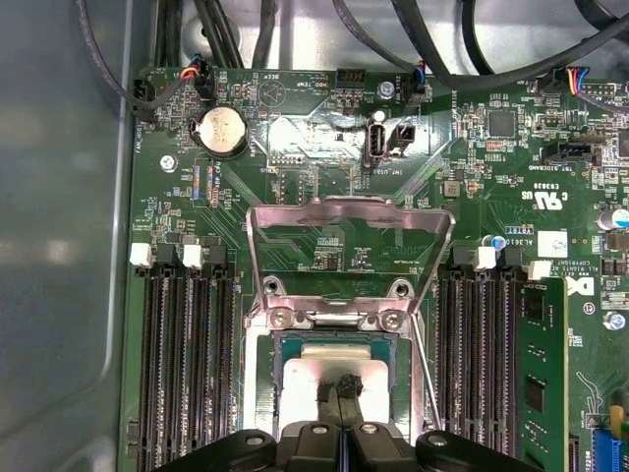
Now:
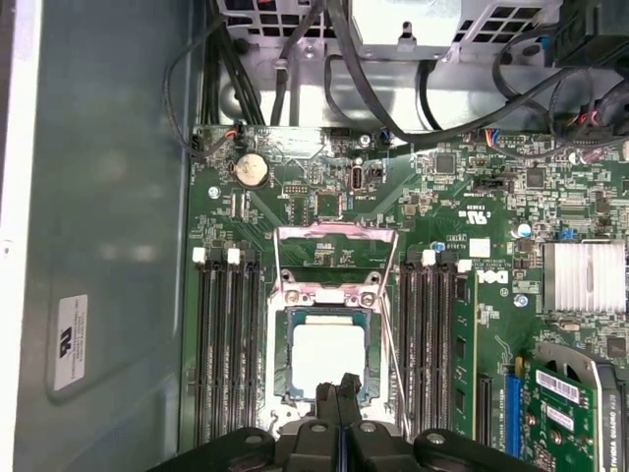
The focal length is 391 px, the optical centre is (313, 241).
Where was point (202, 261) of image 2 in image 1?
[146, 262]
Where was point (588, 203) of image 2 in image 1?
out of view
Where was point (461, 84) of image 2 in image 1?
[519, 15]
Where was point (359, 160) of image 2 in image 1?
[379, 115]
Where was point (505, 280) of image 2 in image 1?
[590, 291]
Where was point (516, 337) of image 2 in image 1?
[608, 375]
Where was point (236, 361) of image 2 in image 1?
[198, 410]
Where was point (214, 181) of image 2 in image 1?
[169, 148]
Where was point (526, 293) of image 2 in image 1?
[621, 310]
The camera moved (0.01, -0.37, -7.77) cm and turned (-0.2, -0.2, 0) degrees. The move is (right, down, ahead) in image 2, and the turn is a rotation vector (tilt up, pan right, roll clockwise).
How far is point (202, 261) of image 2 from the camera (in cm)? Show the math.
Same point in image 1: (146, 262)
Lens distortion: small
With the camera's turn undone = (146, 262) rotated by (0.2, 0.2, 0) degrees = (148, 261)
Shift in x = 148 - 202 = -54 px
Pixels from centre = 148 - 313 = -165 px
Depth = (focal length * move right - pixels from centre * move ahead) / shift = (391 * 0.01 - (-165) * (-7.77)) / (-54) = (3.91 - 1282.05) / (-54) = -1278.14 / (-54) = 23.7 cm
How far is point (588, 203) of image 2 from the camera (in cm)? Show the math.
Same point in image 1: out of view, so can't triangulate
Depth ≈ 25.0 cm
